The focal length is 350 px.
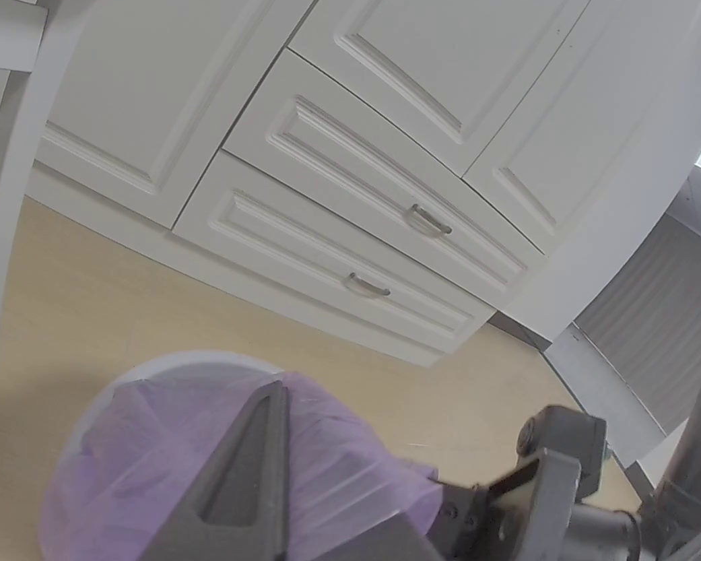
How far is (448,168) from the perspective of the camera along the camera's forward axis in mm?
616

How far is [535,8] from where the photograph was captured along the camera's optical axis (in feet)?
1.53

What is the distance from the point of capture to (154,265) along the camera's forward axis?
1.910 ft

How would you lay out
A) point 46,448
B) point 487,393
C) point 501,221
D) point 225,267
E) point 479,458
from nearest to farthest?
point 46,448, point 225,267, point 501,221, point 479,458, point 487,393

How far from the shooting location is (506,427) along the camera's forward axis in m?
1.09

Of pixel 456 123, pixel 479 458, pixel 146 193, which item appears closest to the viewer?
pixel 146 193

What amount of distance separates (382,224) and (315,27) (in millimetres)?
361

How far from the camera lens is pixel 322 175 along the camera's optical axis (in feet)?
1.83

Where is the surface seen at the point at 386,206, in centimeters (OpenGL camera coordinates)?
(6.8, 13.2, -62.7)

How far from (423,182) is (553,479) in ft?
1.86

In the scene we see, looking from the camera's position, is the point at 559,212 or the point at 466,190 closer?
the point at 466,190

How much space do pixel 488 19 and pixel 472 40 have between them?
0.05 m

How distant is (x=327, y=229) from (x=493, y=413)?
0.87 m

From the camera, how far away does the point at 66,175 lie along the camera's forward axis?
433 millimetres

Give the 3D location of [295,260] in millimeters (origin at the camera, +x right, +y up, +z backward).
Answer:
(-104, 36, -659)

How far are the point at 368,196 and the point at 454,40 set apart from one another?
300 millimetres

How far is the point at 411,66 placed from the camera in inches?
19.00

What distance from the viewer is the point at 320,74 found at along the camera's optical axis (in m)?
0.45

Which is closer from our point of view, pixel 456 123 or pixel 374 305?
pixel 456 123

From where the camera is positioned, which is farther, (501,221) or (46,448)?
(501,221)

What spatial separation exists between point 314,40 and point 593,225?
1882 mm

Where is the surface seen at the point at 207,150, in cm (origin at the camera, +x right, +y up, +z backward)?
(-21.8, 19.8, -48.1)

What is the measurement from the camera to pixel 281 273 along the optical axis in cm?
67.0
